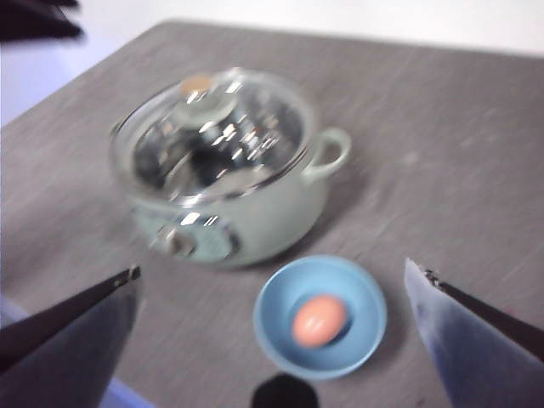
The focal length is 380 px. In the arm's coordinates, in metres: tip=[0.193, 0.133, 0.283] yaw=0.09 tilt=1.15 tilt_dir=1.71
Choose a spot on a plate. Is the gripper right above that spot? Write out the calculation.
Plate: pixel (280, 336)
Going straight down, the gripper lands: below the image
Offset right in the image ~ -0.026 m
Offset up in the image ~ 0.097 m
Image right, in the arm's axes = (cos(yaw), sin(yaw)) = (cos(0.09), sin(0.09)) = (0.996, 0.090)
Image up, in the arm's axes = (-sin(yaw), cos(yaw)) = (-0.090, 0.996)
Move = offset right * image right + offset up * image up = -0.026 * (0.996, 0.090) + 0.097 * (-0.090, 0.996) = (-0.035, 0.094) m
Goal = tip + move = (0.193, 0.133) + (-0.035, 0.094) = (0.158, 0.227) m
Distance to move = sqrt((-0.035)**2 + 0.094**2) = 0.100 m
Lined up (within 0.02 m)? 0.100 >= 0.02, so no
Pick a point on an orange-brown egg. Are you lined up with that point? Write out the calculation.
Orange-brown egg: pixel (319, 321)
Going straight down, the gripper lands: below the image
Offset right in the image ~ 0.013 m
Offset up in the image ~ 0.102 m
Image right, in the arm's axes = (cos(yaw), sin(yaw)) = (cos(0.09), sin(0.09)) = (0.996, 0.090)
Image up, in the arm's axes = (-sin(yaw), cos(yaw)) = (-0.090, 0.996)
Move = offset right * image right + offset up * image up = 0.013 * (0.996, 0.090) + 0.102 * (-0.090, 0.996) = (0.004, 0.103) m
Goal = tip + move = (0.193, 0.133) + (0.004, 0.103) = (0.197, 0.236) m
Distance to move = sqrt(0.004**2 + 0.103**2) = 0.103 m
Lined up (within 0.02 m)? 0.103 >= 0.02, so no
